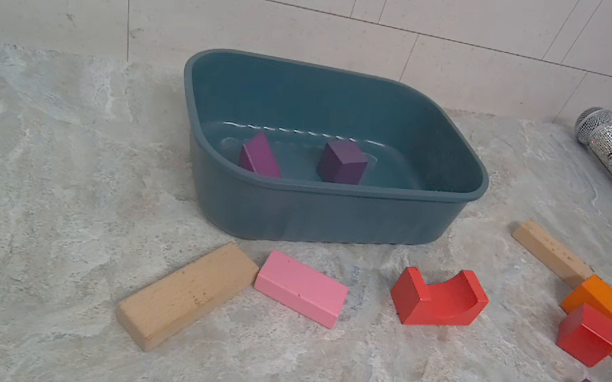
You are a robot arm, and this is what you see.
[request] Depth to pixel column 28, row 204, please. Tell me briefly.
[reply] Pixel column 28, row 204 sits 30.9 centimetres from the camera.
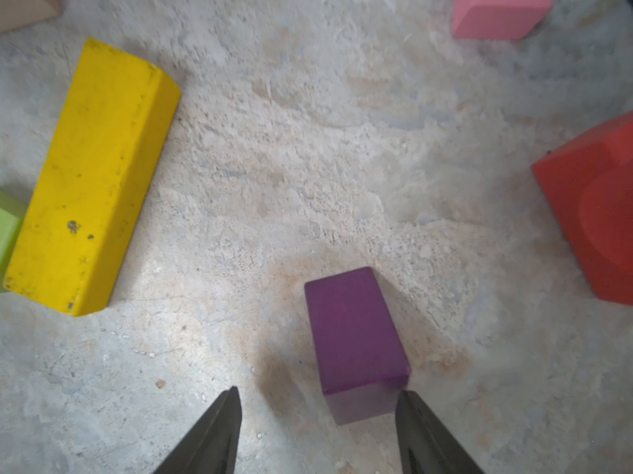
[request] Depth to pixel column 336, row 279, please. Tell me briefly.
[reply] Pixel column 336, row 279 sits 10.8 centimetres from the camera.
